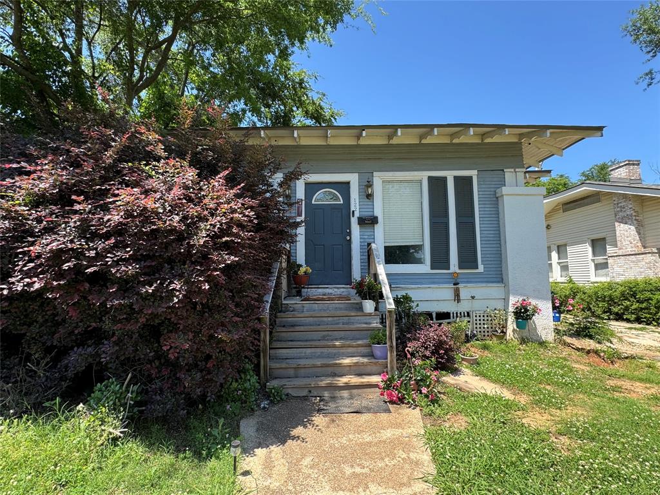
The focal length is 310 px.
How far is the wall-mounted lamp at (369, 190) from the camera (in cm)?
597.7
